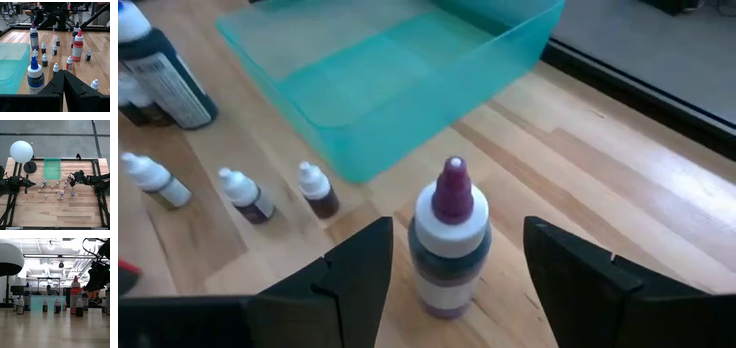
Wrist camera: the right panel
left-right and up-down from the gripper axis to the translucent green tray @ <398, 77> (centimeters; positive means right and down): [-5, -4]
